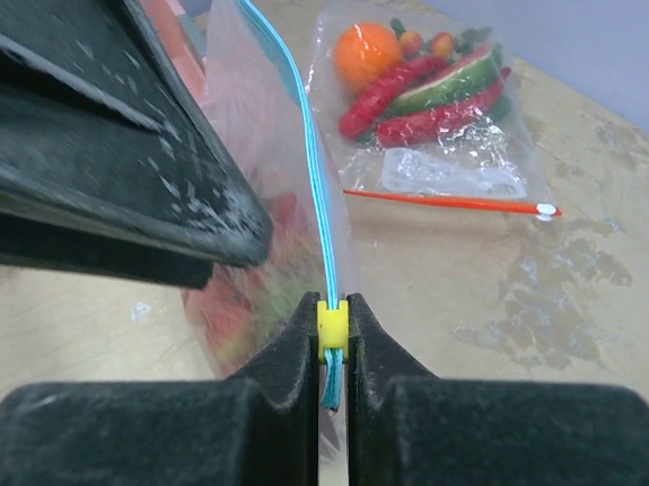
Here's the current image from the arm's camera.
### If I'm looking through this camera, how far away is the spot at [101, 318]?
The camera is 376 mm from the spot at [101, 318].

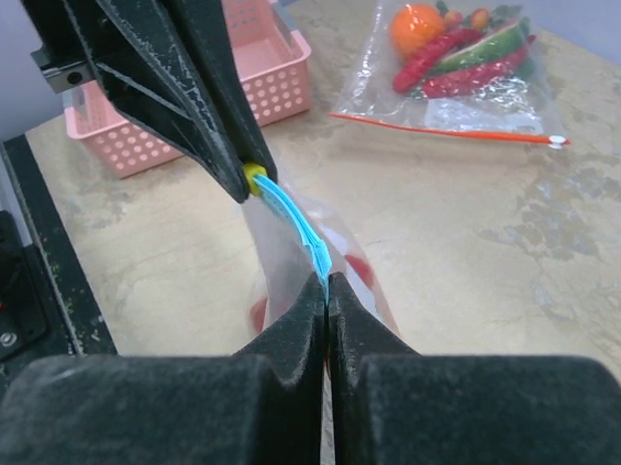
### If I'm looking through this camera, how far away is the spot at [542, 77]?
The camera is 559 mm from the spot at [542, 77].

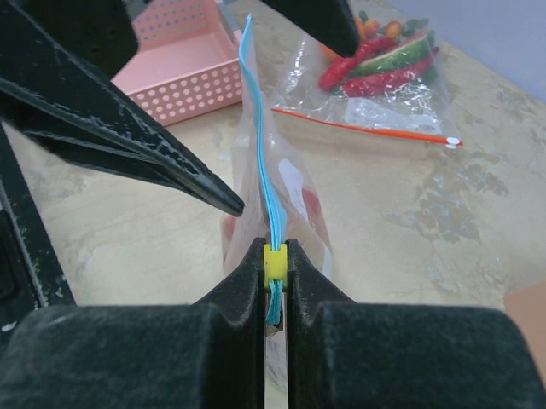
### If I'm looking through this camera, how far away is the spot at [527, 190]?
The camera is 438 mm from the spot at [527, 190].

